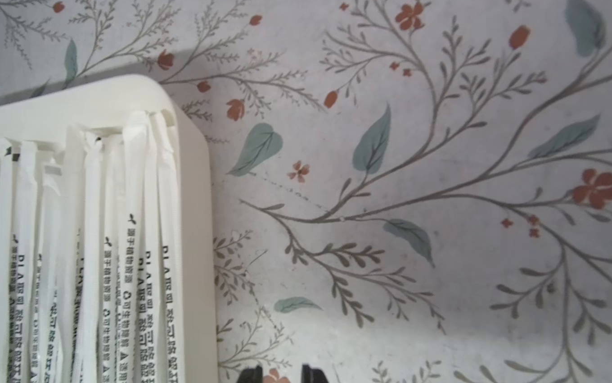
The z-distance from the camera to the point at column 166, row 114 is 6.3 inches.
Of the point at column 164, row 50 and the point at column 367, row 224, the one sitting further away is the point at column 164, row 50.
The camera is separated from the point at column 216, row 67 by 6.9 inches.
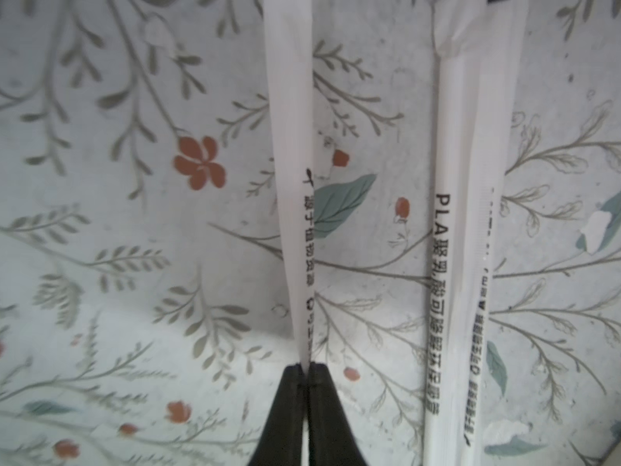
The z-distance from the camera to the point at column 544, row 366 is 4.5 inches.
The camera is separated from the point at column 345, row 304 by 4.1 inches.
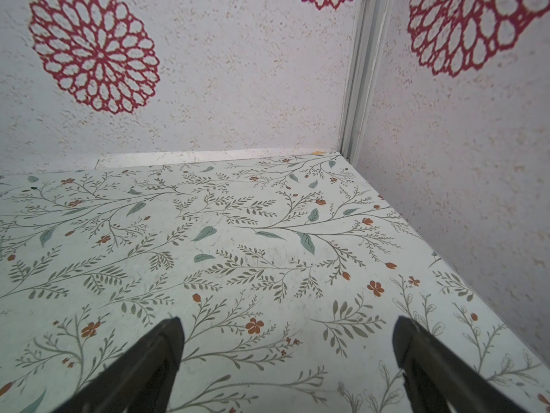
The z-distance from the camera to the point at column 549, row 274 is 8.4 inches.
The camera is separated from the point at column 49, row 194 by 14.8 inches.
